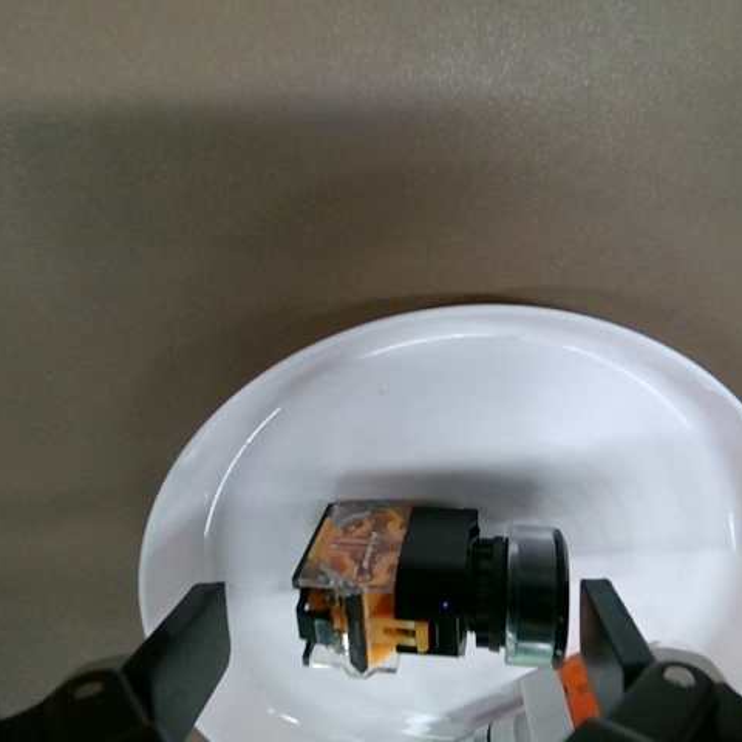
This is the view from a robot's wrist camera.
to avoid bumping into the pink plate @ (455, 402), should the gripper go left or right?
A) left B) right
A

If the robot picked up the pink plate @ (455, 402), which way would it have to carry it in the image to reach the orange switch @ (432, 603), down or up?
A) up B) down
B

